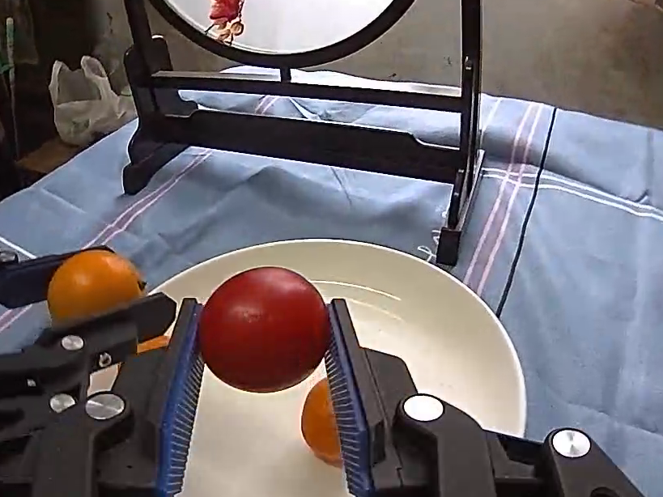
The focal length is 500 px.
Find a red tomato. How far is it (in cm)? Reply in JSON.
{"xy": [264, 324], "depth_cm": 10.9}
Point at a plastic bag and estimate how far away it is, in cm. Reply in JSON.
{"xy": [89, 109], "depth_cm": 124.2}
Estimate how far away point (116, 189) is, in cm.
53.4
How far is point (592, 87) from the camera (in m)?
0.872
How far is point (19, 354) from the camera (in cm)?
12.7
